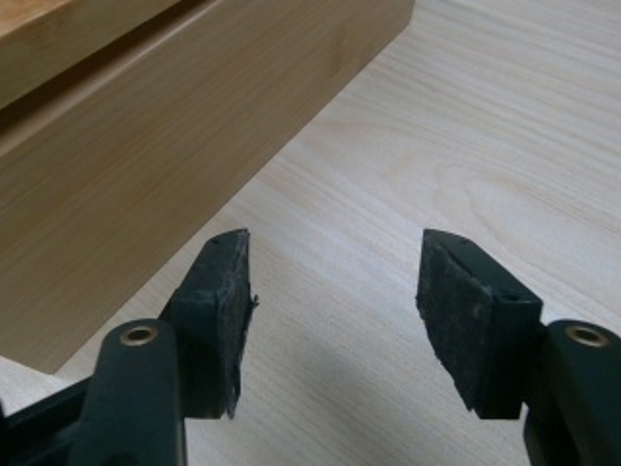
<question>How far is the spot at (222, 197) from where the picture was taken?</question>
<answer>The distance from the camera to the spot at (222, 197) is 160mm.</answer>
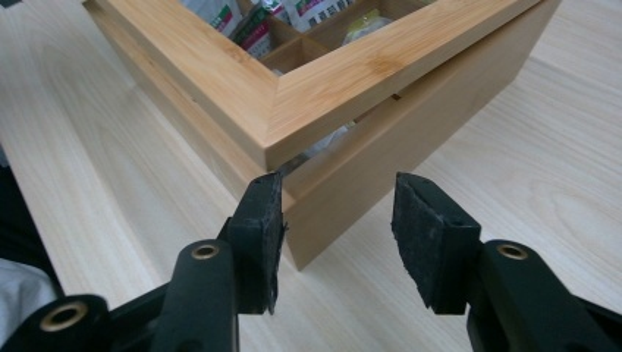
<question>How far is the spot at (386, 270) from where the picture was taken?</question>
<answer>The distance from the camera to the spot at (386, 270) is 181mm.</answer>
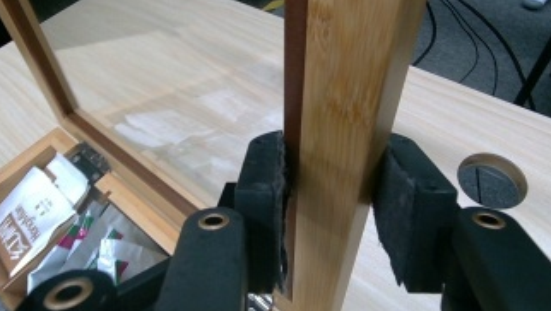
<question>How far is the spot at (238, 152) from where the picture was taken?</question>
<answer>The distance from the camera to the spot at (238, 152) is 327mm.</answer>
